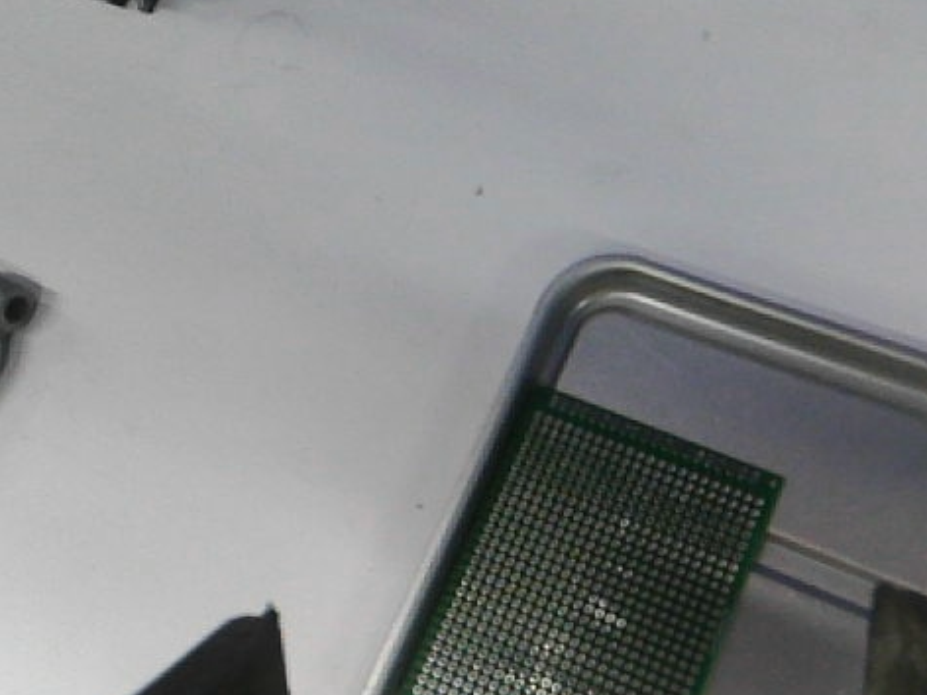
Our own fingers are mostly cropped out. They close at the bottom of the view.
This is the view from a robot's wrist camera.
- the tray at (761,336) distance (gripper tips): 4.4 inches
